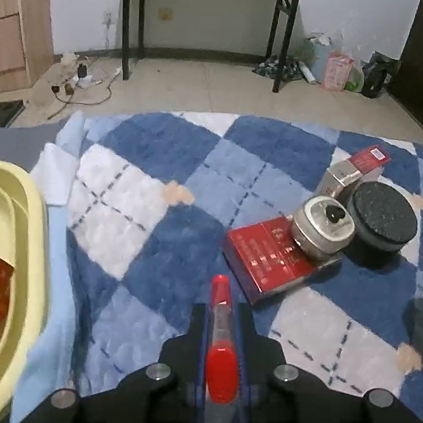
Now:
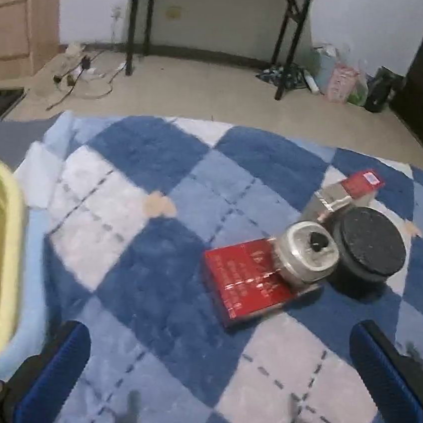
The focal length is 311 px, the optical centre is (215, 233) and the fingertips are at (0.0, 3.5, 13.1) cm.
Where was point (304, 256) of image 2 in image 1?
[322, 228]
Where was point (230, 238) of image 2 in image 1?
[249, 219]
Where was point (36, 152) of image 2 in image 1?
[50, 153]
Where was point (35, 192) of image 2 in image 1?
[53, 191]
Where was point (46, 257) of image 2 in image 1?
[71, 251]
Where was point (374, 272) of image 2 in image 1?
[389, 240]
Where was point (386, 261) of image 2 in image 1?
[400, 229]
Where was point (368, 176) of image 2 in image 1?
[374, 152]
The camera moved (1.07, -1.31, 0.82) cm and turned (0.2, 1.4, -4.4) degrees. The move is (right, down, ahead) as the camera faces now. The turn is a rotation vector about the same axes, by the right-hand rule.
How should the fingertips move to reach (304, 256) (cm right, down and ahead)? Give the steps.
Match in image 1: (322, 228)
Lens distortion: small
Without the rotation = (322, 228) rotated by (-0.2, -1.4, 4.4) degrees = (314, 237)
Shift in y = 237 - 256 = -19 px
Pixels from centre = 237 - 233 = 4 px
Depth = (focal length * move down - pixels from centre * move ahead) / shift = (311 * (-1.31) - 4 * 0.82) / (-19) = (-407.41 - 3.28) / (-19) = -410.69 / (-19) = 21.6 cm
Right of the camera ~ 6.4 cm
Down from the camera ~ 1.6 cm
From the fingertips = (right, down, depth) - fingertips = (6.4, 1.6, 21.6) - (0.0, 3.5, 13.1) = (6.4, -1.9, 8.5) cm
Between the fingers? no
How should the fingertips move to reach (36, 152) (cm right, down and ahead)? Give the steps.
Match in image 1: (50, 153)
Lens distortion: too large to triangulate
Depth ~ 26.4 cm
Right of the camera ~ -17.8 cm
Down from the camera ~ -8.1 cm
From the fingertips = (right, down, depth) - fingertips = (-17.8, -8.1, 26.4) - (0.0, 3.5, 13.1) = (-17.8, -11.6, 13.3) cm
Between the fingers? no
